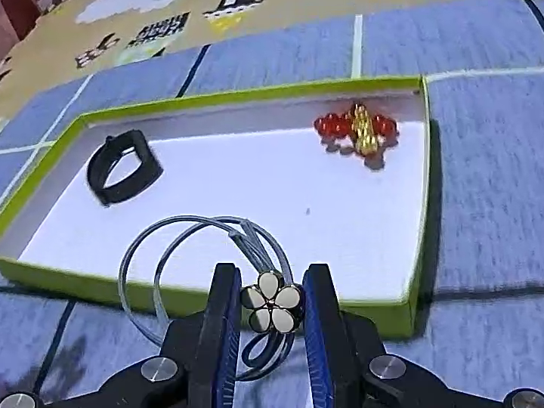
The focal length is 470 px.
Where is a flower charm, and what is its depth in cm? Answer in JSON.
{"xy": [272, 301], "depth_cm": 12.1}
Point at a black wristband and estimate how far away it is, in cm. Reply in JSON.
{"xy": [109, 155], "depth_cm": 34.8}
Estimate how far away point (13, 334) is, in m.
0.251
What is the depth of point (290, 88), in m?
0.299
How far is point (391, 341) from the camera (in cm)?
18.3
